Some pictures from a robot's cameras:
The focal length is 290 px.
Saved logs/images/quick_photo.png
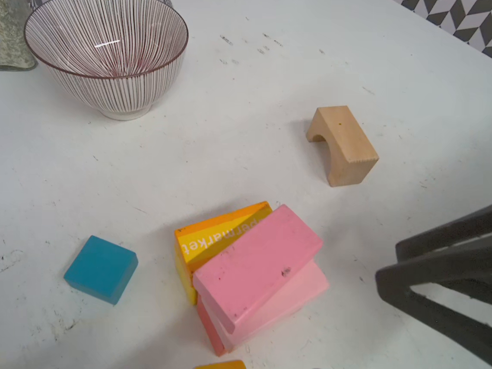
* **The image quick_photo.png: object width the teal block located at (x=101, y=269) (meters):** 0.03
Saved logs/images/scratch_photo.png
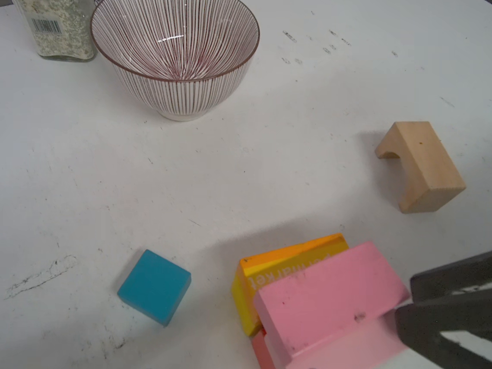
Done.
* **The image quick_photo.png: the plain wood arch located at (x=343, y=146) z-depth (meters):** 0.23
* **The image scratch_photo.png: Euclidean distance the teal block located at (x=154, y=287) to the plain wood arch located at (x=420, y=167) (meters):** 0.19
